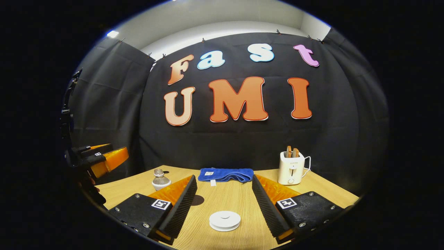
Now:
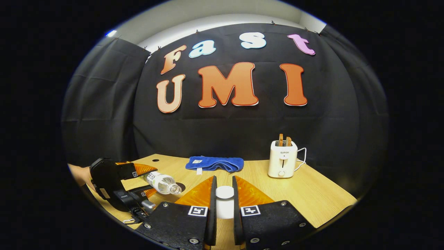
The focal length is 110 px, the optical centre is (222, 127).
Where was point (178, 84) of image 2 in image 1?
[187, 97]
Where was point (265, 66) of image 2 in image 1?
[273, 81]
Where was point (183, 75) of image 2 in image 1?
[192, 88]
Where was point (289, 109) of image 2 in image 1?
[295, 122]
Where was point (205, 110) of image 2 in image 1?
[216, 125]
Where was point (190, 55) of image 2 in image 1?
[198, 66]
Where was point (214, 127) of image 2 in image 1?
[226, 140]
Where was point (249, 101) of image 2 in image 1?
[259, 116]
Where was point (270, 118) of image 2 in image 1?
[278, 132]
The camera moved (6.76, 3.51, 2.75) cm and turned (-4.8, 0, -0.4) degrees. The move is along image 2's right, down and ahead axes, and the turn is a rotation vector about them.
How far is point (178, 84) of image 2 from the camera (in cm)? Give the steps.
Match in image 1: (187, 97)
Lens distortion: too large to triangulate
Depth by eye ≈ 68.0 cm
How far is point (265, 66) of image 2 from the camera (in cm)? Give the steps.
Match in image 1: (273, 81)
Lens distortion: too large to triangulate
Depth by eye ≈ 52.0 cm
